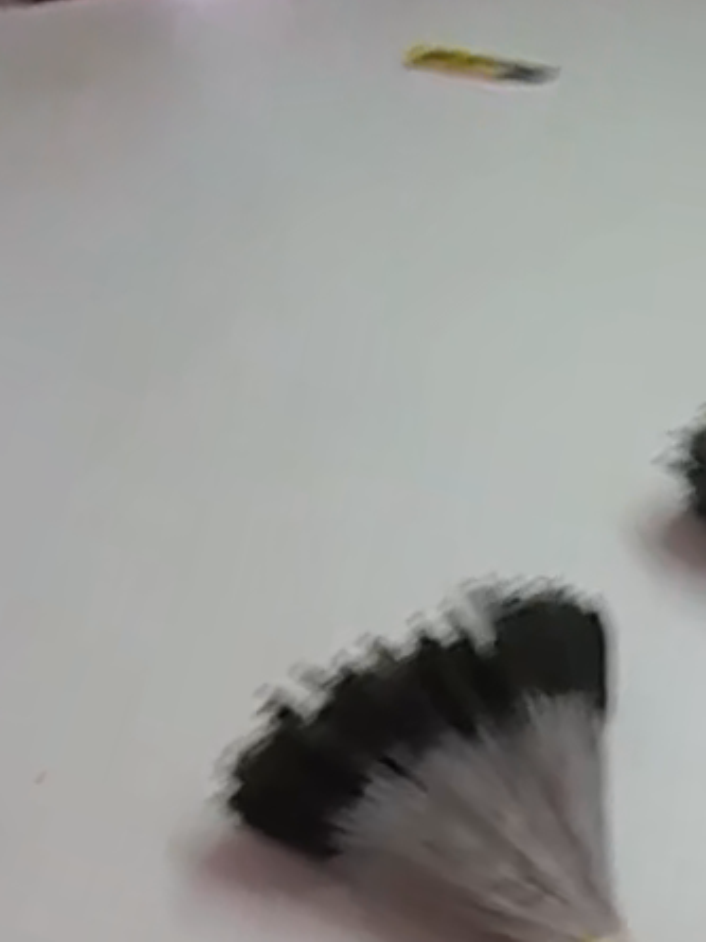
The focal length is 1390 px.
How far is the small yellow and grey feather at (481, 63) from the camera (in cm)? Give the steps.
Edge pixels: (405, 54), (555, 78)
Real span: about 12.1 cm
Span in pixels = sqrt((555 - 405)^2 + (78 - 54)^2) = 152 px
Distance = focal length * real span / span in pixels = 1390 * 12.1 / 152 = 110.7 cm
